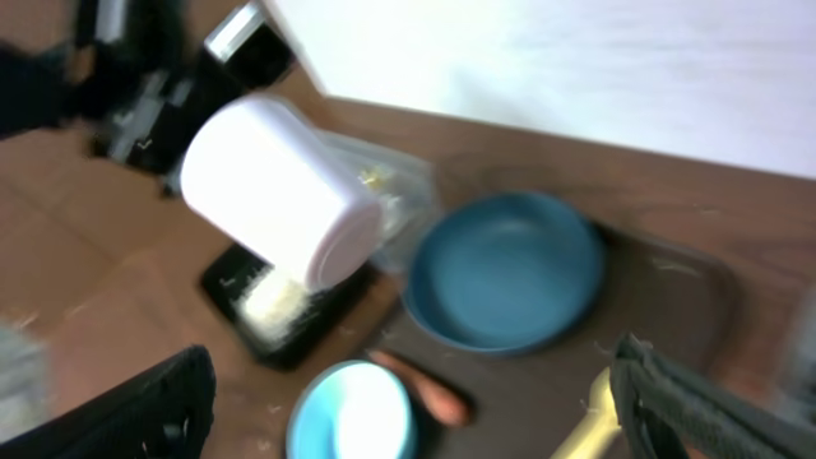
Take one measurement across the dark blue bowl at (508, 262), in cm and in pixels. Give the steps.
Actual span ~ 18.7 cm
Edge pixels: (480, 351), (533, 193)
Span in the image = sqrt((533 - 480)**2 + (351 - 193)**2) = 167 px
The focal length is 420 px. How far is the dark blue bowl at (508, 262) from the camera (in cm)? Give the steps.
Distance = focal length * actual span / span in the image = 420 * 18.7 / 167 = 47.0 cm
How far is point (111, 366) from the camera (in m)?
0.67
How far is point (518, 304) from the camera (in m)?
0.44
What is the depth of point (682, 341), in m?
0.35
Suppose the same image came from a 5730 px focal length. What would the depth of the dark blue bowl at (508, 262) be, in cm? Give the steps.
Distance = focal length * actual span / span in the image = 5730 * 18.7 / 167 = 641.6 cm
